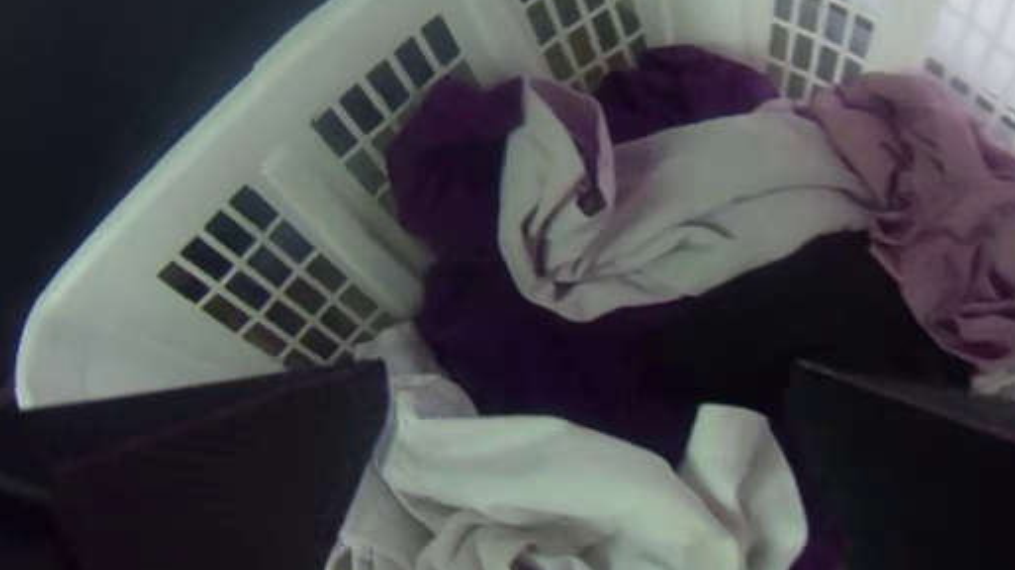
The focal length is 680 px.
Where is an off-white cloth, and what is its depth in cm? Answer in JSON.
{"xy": [647, 218], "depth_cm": 37.8}
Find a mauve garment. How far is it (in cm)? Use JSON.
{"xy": [964, 232], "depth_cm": 33.6}
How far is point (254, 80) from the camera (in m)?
0.33
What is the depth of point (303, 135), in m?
0.35
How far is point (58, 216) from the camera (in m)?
0.77
